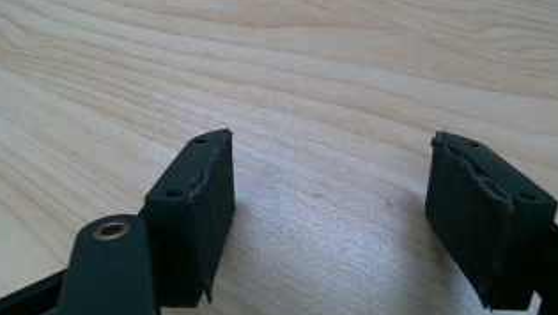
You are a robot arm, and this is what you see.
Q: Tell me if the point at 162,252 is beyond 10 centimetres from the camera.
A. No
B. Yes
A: A
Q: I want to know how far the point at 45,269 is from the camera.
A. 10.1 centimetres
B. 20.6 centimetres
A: A
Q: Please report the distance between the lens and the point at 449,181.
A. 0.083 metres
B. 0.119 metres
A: A
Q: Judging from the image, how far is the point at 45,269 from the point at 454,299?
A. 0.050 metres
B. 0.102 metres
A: B
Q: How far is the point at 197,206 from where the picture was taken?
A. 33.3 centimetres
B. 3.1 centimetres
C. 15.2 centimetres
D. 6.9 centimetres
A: D
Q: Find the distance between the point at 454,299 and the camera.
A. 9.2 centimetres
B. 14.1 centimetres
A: A
